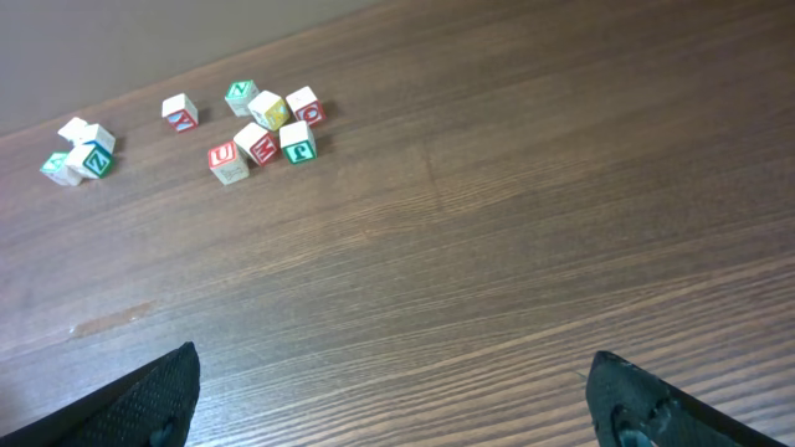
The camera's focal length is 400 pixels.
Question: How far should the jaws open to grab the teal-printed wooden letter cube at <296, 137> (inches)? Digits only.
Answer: 1.3

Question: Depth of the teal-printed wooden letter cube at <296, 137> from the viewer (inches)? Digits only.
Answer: 16.5

